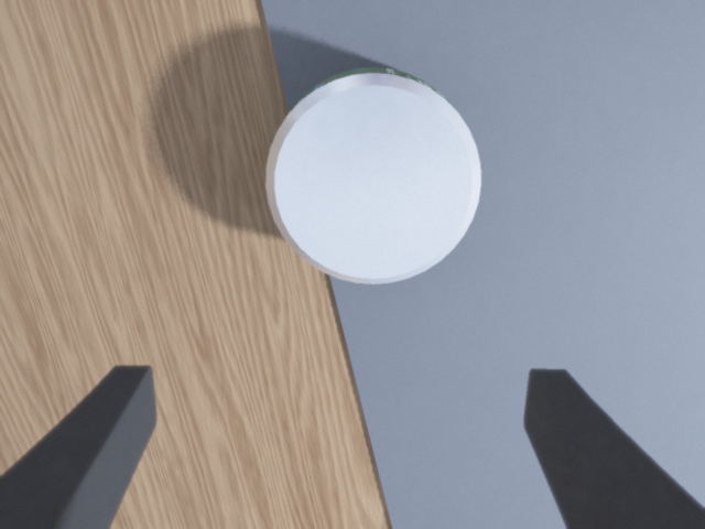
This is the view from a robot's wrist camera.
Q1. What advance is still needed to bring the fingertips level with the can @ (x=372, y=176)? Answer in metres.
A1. 0.154

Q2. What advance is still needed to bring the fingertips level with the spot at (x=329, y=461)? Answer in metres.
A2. 0.194

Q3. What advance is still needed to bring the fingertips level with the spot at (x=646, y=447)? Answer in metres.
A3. 0.187

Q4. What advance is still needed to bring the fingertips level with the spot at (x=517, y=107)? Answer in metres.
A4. 0.187

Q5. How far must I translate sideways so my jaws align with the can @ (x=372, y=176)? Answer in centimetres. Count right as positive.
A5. +1.1

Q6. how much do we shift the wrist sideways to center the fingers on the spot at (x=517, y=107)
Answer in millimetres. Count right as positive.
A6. +73

